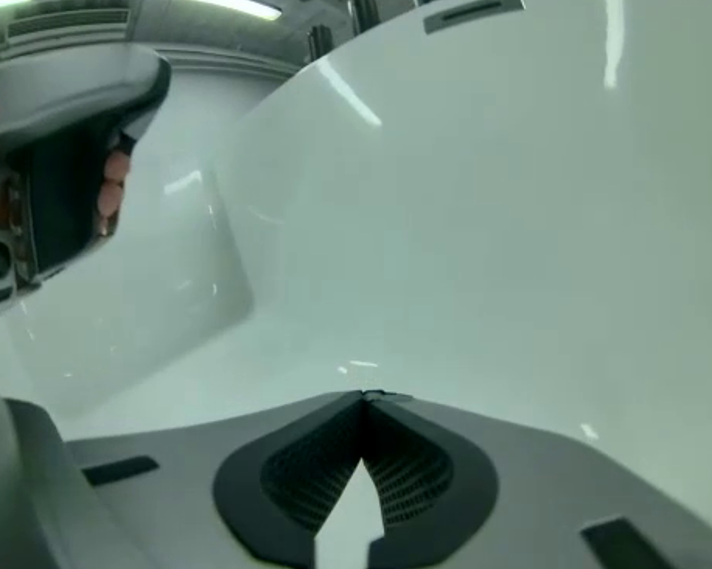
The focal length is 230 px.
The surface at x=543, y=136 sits 16.2 centimeters from the camera.
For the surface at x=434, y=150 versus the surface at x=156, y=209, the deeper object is the surface at x=156, y=209.
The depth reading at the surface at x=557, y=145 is 15.8 centimeters.
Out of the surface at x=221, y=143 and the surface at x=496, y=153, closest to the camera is the surface at x=496, y=153.
